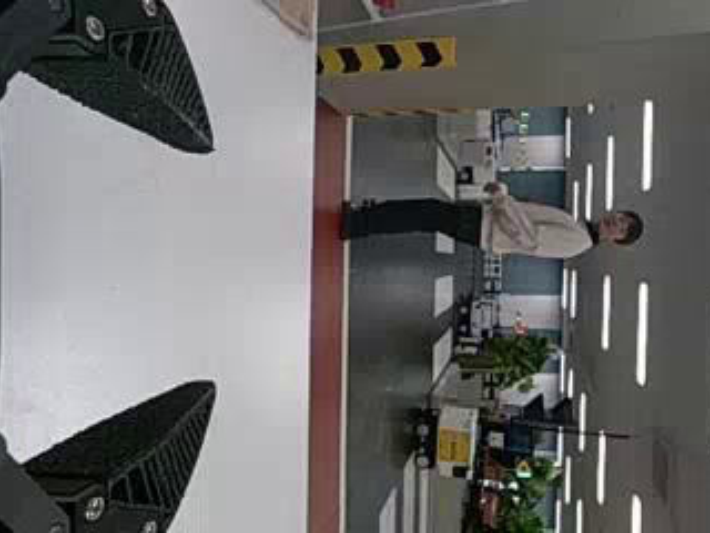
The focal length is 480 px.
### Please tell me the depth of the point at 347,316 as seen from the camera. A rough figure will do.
3.3 meters

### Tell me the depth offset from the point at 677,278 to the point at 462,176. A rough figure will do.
4.0 meters

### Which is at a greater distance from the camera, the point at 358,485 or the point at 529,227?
the point at 358,485

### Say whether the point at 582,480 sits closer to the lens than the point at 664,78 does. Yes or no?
no

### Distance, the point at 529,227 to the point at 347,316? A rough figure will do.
1.3 meters

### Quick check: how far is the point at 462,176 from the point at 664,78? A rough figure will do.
6.5 meters

